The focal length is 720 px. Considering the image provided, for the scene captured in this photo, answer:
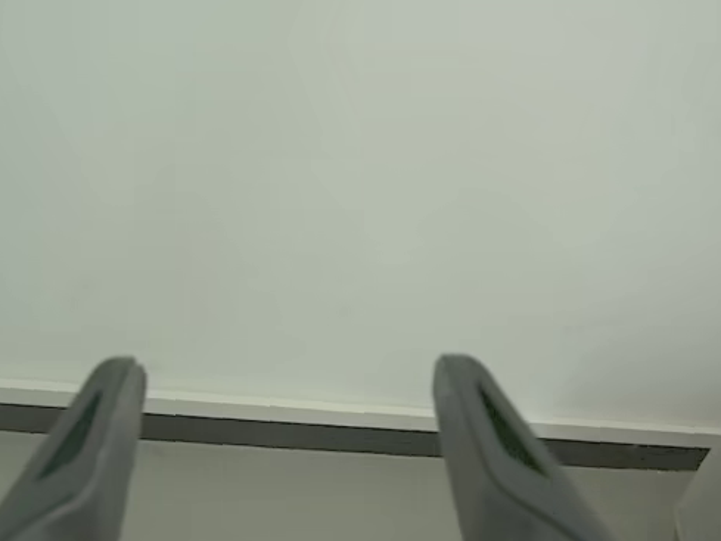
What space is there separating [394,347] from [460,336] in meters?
0.076

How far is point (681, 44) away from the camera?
72.3 cm

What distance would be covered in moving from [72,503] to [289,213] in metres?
0.653

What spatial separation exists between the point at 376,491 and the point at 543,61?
489 millimetres

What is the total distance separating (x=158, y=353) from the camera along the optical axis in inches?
30.14

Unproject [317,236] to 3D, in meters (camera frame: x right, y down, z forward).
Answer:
(-0.045, -0.034, 0.741)

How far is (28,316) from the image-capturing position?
2.349ft

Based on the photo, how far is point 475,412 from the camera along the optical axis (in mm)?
95

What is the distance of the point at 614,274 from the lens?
83.3 cm

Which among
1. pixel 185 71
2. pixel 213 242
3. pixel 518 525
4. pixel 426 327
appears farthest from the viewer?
pixel 426 327

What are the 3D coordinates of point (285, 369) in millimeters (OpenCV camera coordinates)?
(-86, 113, 809)

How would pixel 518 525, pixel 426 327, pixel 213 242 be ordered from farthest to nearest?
pixel 426 327 → pixel 213 242 → pixel 518 525

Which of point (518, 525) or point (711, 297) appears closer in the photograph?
point (518, 525)

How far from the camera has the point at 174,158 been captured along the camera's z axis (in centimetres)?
67.3

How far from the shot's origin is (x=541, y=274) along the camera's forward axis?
32.07 inches

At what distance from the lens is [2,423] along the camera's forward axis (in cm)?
75.6

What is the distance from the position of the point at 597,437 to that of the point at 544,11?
1.735ft

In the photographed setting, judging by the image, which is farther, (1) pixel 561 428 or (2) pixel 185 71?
(1) pixel 561 428

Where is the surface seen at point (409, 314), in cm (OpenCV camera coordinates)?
(5.2, 5.0, 80.6)

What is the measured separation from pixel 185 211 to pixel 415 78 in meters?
0.250

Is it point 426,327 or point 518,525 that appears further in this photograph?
point 426,327

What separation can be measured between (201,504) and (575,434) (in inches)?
18.77

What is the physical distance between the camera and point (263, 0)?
0.627 m
